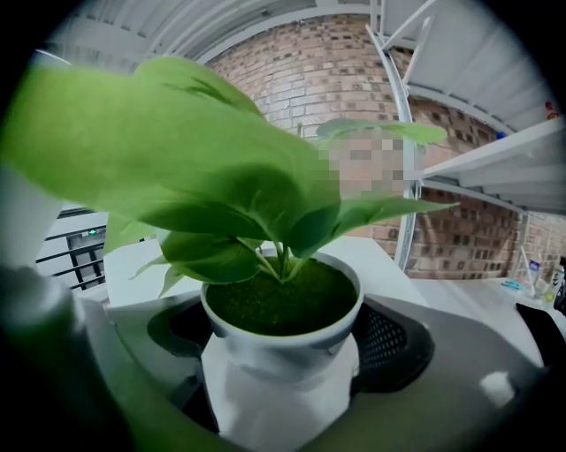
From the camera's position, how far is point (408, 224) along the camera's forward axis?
15.04 inches

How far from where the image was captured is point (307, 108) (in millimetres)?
490

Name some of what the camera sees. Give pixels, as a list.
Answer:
- white pot [280, 340]

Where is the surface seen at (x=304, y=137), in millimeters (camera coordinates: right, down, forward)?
(88, -390, 520)

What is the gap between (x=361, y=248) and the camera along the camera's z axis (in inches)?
15.52

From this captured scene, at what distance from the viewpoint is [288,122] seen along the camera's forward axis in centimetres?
53.3

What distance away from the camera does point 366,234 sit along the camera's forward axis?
489 millimetres

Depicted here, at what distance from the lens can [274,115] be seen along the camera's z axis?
55.1 cm

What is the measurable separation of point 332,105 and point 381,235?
59.3cm

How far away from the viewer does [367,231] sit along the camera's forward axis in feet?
1.596

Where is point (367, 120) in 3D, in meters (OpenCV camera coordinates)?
(0.341, -0.434, 0.411)

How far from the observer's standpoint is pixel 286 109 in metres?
0.524
